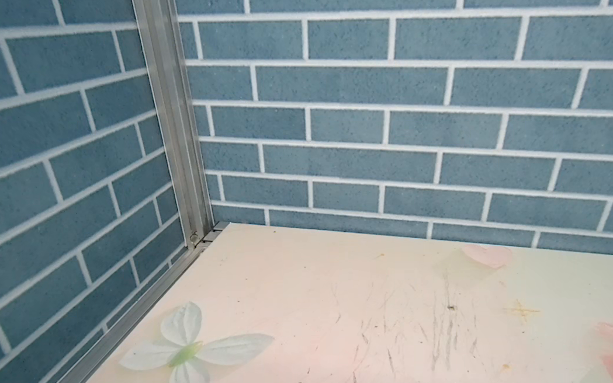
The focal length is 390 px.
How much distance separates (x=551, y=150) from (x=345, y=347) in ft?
0.97

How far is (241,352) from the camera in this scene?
11.91 inches

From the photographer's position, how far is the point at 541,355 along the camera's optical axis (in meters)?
0.28

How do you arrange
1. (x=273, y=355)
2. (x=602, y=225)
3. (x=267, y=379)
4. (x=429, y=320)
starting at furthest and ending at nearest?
(x=602, y=225), (x=429, y=320), (x=273, y=355), (x=267, y=379)

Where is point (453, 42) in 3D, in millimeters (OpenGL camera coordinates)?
(145, 133, -407)

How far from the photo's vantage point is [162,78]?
18.29 inches

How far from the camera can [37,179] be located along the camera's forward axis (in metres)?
0.33

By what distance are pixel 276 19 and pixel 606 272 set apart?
415 mm

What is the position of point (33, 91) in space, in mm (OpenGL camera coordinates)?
(-206, 67, -327)

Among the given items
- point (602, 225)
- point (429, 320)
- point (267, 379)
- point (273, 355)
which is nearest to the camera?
point (267, 379)

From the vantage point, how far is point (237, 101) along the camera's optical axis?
0.49m

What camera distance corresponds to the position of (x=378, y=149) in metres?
0.46

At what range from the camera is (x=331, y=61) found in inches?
17.61

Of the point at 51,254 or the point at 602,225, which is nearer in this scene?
the point at 51,254

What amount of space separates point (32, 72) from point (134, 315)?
19.7 cm

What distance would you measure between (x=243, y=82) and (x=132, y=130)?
0.13 meters

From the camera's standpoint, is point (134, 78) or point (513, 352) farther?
point (134, 78)

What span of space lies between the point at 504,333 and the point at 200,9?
0.43m

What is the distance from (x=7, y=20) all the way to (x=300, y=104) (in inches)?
10.23

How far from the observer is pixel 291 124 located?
484mm

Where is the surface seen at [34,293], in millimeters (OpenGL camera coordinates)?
(-217, -78, -319)

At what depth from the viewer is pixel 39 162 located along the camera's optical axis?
0.33 metres

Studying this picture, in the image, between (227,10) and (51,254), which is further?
(227,10)
